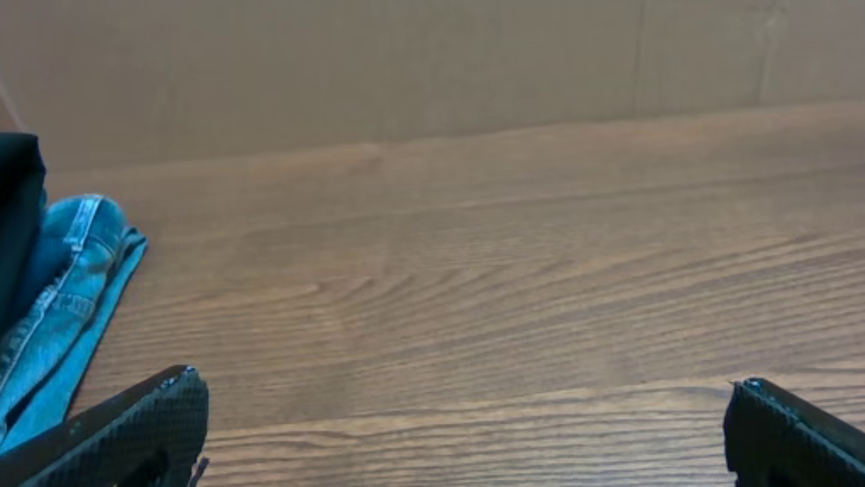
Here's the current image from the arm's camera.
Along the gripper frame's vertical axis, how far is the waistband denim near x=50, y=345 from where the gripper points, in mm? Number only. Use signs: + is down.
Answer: 146
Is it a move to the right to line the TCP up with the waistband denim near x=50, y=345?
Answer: no
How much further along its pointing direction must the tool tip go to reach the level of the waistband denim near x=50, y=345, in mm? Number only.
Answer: 182
